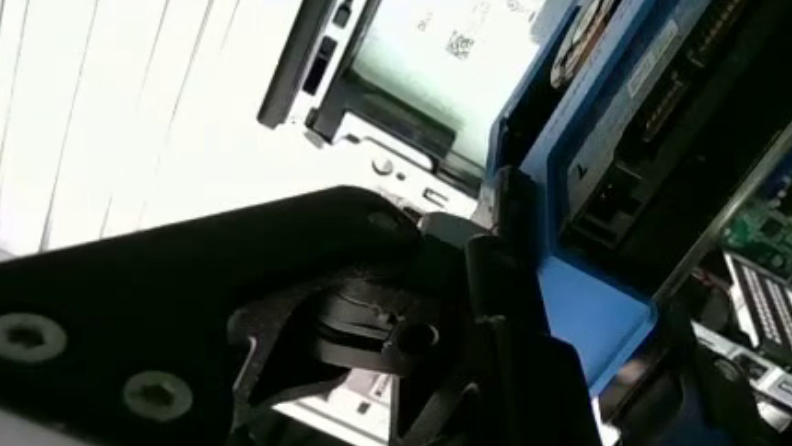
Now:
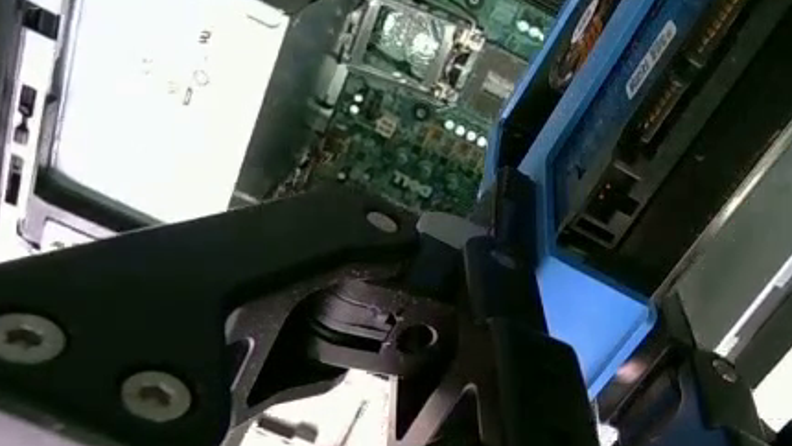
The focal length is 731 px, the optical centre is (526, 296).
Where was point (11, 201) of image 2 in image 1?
[310, 89]
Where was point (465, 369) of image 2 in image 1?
on the gripper
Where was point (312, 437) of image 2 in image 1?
hidden
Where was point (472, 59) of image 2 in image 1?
out of view
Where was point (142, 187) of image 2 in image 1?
[446, 82]
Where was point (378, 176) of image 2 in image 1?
hidden
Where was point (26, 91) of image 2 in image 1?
out of view
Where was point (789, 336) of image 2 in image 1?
out of view
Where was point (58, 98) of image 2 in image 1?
out of view
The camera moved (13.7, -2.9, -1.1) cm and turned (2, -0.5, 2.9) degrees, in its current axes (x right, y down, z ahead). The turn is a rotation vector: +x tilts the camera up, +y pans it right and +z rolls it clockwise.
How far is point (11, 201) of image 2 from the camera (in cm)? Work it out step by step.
In image 1: (310, 89)
Lens distortion: small
Corrected for the turn = (310, 89) rotated by (-2, 0.5, -2.9) degrees = (309, 128)
Shift in x = 309 − 11 = 298 px
Pixels from centre = 309 − 526 = -217 px
Depth = (focal length × move right − pixels from centre × move ahead) ÷ shift = (731 × 13.7 − (-217) × (-1.1)) ÷ 298 = (10014.7 − 238.7) ÷ 298 = 9776 ÷ 298 = 32.8 cm
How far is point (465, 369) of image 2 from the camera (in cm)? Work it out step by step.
In image 1: it moves with the camera, so can't triangulate
Depth by eye ≈ 9.8 cm
